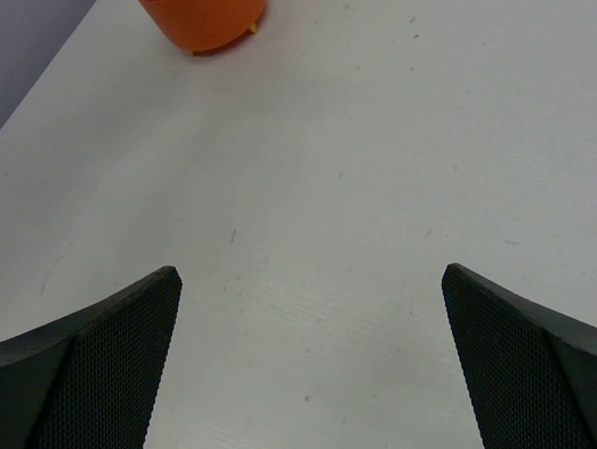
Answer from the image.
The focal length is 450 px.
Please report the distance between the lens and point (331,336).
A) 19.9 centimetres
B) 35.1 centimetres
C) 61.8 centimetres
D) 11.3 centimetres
B

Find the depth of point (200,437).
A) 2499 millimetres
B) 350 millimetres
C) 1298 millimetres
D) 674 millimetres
B

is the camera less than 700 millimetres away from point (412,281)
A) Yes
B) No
A

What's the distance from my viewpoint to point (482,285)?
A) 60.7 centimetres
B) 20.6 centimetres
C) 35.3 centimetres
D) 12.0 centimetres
D

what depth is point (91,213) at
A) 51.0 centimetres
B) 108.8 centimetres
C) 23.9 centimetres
A

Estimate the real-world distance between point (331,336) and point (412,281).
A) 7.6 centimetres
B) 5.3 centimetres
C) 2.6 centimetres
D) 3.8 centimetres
A

